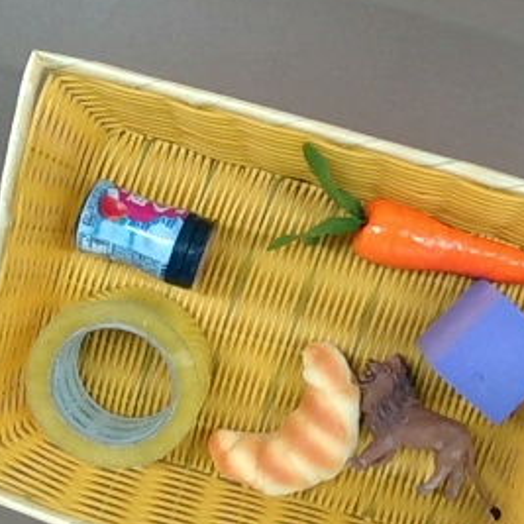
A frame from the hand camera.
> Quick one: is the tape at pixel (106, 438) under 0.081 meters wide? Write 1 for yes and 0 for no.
0
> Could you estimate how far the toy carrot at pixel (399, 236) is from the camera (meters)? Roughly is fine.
0.48 meters
